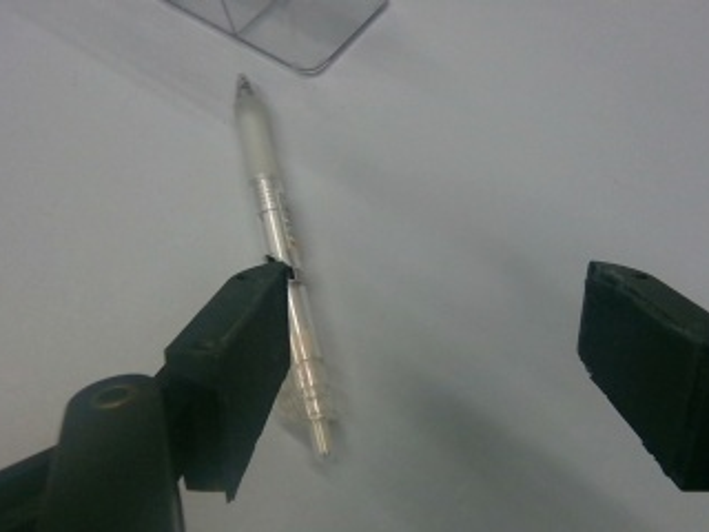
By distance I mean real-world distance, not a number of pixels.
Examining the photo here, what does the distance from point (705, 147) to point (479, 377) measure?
0.412ft

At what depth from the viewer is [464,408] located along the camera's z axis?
14.4 centimetres

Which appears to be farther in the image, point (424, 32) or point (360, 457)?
point (424, 32)

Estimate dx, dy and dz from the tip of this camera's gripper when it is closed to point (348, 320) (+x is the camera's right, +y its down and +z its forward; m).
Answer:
(-0.019, 0.011, 0.047)

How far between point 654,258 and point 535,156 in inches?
2.19

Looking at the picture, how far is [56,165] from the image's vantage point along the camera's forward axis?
194mm

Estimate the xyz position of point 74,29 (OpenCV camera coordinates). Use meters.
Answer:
(-0.126, -0.107, 0.226)

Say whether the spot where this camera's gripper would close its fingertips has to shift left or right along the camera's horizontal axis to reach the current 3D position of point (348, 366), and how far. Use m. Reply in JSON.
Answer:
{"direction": "left", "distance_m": 0.019}

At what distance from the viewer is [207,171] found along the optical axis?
18.8 cm

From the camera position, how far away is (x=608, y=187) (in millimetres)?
169

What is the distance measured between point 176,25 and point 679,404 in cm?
23.8

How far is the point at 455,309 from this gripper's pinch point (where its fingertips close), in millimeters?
48

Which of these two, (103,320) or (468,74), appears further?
(468,74)

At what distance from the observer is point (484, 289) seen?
158mm

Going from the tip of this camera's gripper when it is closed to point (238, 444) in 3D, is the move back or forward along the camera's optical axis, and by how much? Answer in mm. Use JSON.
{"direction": "back", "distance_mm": 38}

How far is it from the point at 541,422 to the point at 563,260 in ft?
0.179

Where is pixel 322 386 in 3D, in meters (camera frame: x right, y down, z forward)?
(-0.009, 0.036, 0.144)

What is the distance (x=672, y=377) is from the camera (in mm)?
70

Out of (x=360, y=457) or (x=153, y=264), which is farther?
(x=153, y=264)

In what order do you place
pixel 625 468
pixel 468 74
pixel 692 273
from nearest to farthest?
1. pixel 625 468
2. pixel 692 273
3. pixel 468 74

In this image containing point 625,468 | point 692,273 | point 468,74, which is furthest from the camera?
point 468,74

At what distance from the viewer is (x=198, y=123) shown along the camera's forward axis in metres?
0.198

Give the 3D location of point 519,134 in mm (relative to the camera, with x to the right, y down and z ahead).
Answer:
(64, -51, 181)

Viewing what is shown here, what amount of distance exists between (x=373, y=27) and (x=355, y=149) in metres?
0.065

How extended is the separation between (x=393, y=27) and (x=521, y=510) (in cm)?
19.2

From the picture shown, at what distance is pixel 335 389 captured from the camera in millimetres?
150

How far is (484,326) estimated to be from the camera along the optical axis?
0.503 feet
